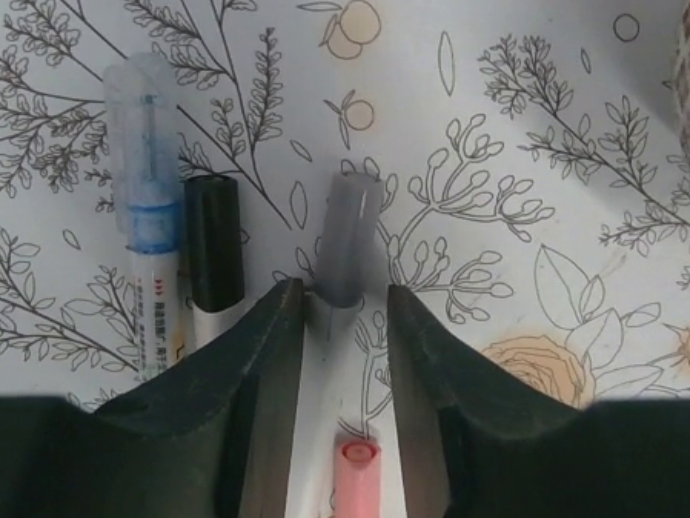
**Question:** What's the camera's distance to the point at [389, 454]? In cm, please. Leave out the unit.
**Answer:** 17.2

**Question:** What's the range from the camera to the point at [363, 134]? In cm, please. Leave out the unit.
**Answer:** 13.9

**Question:** Depth estimate for the point at [325, 331], please. In cm, please. Leave out the unit.
**Answer:** 15.3

**Question:** I need to know: is the point at [288, 360] over 6.3 cm from the camera? (Y/N)
**Answer:** Y

